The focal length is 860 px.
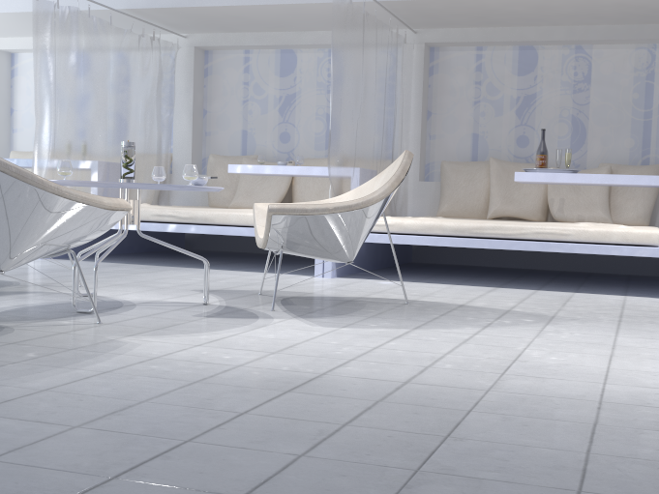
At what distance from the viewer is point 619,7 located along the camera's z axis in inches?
243

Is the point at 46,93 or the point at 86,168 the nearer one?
the point at 46,93

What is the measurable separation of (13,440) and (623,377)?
168 centimetres

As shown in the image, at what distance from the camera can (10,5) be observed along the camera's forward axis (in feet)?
24.8

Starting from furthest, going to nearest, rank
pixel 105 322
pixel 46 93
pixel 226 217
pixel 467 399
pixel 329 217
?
pixel 46 93 → pixel 226 217 → pixel 329 217 → pixel 105 322 → pixel 467 399

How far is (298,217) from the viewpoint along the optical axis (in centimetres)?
369

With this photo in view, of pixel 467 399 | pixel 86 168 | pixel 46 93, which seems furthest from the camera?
pixel 86 168

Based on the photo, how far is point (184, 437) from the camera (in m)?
1.75

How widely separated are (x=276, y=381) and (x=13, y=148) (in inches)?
298

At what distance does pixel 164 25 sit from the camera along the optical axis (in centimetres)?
778

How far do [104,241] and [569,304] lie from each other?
7.73 ft

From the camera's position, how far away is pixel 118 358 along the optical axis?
2595 mm

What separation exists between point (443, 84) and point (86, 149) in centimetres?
302

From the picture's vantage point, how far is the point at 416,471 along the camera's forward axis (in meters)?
1.56

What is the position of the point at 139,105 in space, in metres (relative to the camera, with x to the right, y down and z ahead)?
(-1.60, -1.20, 7.45)

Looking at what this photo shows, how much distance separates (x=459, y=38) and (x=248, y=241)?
8.60ft

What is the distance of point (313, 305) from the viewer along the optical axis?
407 cm

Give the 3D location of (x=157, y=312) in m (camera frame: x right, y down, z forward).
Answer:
(-0.71, 0.27, 3.63)

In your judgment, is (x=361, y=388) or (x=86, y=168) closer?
(x=361, y=388)

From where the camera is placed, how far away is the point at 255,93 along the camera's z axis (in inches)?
319

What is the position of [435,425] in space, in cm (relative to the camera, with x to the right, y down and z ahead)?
(24, 40, 189)

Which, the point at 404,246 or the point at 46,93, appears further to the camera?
the point at 404,246

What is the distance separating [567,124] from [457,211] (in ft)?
3.92
